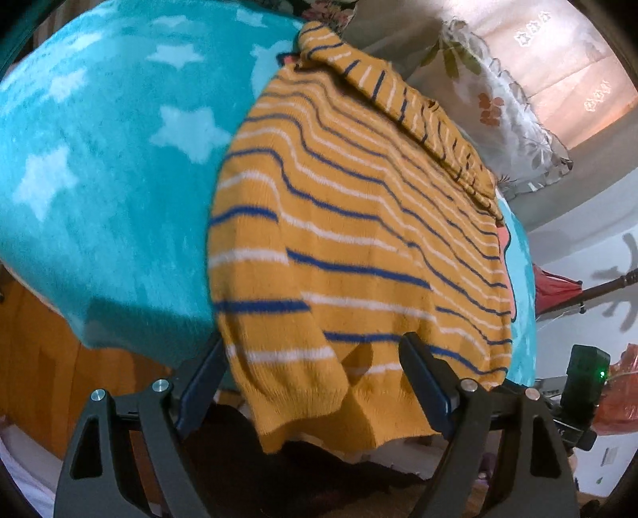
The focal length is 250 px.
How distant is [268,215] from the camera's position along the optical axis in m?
0.104

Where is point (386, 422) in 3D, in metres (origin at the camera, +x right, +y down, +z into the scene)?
(0.040, 0.086, 0.113)

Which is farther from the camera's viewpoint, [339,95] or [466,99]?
[466,99]

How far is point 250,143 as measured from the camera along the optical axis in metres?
0.125

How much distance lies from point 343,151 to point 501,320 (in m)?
0.283

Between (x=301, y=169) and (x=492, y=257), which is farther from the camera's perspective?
(x=492, y=257)

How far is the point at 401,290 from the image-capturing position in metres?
0.142

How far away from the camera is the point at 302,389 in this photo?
0.299 feet

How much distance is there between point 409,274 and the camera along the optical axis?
0.147 m

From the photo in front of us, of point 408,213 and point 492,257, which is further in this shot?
point 492,257

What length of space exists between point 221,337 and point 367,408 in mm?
81

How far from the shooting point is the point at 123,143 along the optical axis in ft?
0.326

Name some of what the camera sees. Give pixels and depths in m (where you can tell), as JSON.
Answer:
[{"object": "mustard sweater", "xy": [359, 247], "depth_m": 0.145}, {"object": "floral pillow", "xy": [515, 131]}, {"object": "turquoise blanket", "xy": [99, 191]}]

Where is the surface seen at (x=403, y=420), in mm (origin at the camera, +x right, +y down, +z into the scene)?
(52, 91, 119)

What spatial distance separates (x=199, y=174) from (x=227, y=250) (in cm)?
5.9

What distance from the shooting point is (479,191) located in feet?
1.062

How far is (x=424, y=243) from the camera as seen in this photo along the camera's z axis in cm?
19.8

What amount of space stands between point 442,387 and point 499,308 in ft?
0.911
